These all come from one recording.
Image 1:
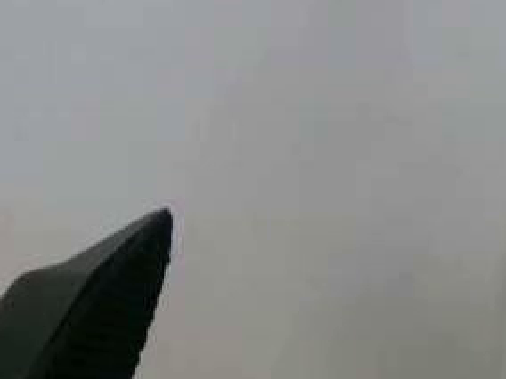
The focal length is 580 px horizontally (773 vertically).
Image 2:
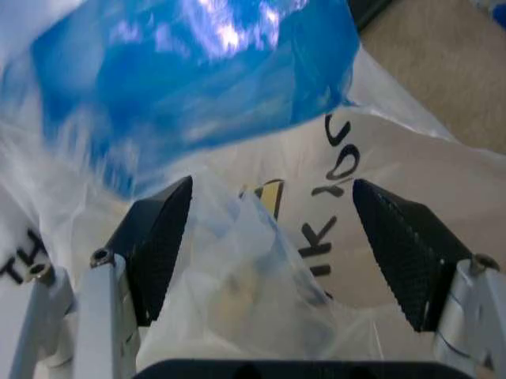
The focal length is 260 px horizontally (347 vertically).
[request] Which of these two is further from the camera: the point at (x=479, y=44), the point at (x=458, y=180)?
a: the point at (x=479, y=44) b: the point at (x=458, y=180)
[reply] a
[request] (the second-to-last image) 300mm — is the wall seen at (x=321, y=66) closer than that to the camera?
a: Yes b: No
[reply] b
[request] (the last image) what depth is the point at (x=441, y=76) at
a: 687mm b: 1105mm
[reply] a
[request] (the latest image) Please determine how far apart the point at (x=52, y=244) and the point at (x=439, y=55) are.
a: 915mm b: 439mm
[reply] a
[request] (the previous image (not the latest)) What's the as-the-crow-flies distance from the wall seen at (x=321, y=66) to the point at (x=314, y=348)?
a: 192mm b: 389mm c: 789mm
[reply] a
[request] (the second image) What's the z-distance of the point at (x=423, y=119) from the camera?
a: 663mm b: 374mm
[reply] a
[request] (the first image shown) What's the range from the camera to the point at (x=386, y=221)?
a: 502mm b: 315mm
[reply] a
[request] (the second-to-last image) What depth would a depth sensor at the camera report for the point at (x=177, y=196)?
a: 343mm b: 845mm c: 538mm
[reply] c
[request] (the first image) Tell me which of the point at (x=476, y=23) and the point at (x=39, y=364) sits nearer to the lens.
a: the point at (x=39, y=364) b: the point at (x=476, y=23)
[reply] a
